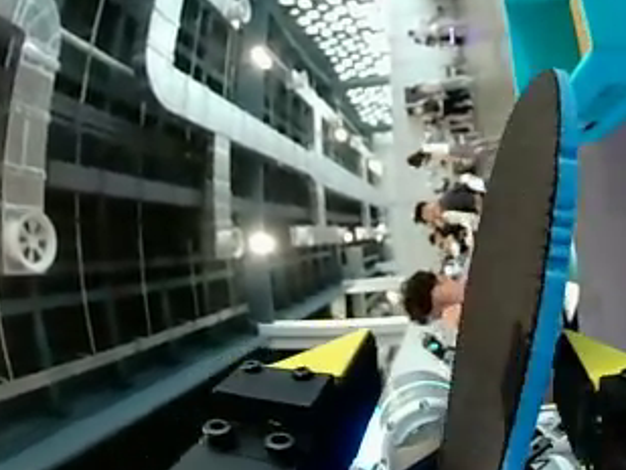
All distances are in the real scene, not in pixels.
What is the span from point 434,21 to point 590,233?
21.544 feet

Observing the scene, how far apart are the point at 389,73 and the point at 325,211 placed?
9.067 feet

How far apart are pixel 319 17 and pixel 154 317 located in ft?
17.75

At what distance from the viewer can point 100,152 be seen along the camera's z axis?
470.3 centimetres

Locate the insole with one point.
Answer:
(515, 290)

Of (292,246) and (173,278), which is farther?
(292,246)

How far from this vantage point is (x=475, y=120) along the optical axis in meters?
5.89

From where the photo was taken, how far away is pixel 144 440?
4775mm

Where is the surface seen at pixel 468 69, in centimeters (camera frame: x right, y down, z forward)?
(232.3, -256.6, 590.8)

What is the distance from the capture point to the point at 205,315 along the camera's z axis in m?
6.41

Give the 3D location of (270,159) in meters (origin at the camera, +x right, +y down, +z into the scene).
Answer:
(-0.737, -1.220, 7.040)

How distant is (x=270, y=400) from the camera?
87mm

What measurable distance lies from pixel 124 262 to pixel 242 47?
3.71m

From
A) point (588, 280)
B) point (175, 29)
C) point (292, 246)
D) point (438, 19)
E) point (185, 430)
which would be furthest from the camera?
point (292, 246)

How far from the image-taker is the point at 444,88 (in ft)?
20.32

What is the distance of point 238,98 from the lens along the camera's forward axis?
21.629 feet

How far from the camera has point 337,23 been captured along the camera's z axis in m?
6.71
